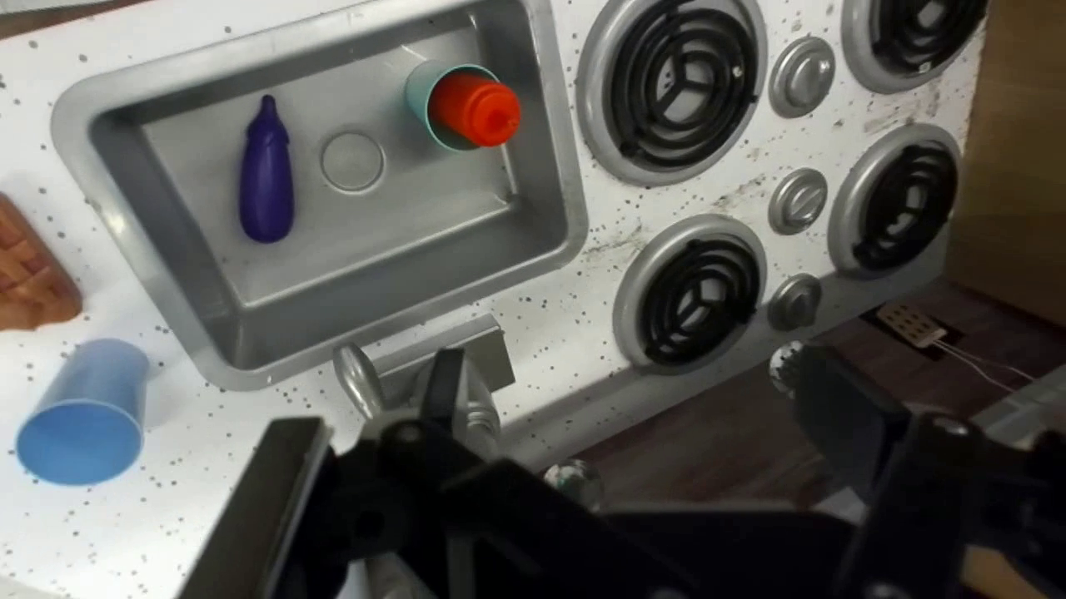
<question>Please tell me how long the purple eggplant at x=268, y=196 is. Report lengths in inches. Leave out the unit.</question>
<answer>3.4</answer>
